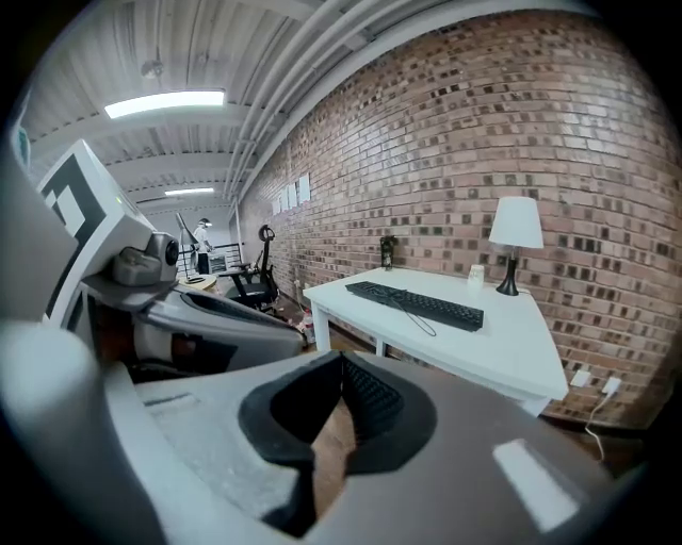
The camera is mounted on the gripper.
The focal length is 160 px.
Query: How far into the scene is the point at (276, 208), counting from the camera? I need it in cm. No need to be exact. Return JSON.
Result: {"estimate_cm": 229}
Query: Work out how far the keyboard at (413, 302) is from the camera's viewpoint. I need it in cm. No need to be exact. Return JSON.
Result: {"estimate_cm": 44}
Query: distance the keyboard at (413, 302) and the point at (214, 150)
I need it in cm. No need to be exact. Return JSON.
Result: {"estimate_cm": 442}
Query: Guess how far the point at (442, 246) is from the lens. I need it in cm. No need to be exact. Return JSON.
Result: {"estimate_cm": 76}
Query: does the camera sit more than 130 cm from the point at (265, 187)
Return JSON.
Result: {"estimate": true}
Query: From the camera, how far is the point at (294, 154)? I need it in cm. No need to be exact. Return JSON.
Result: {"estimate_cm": 167}
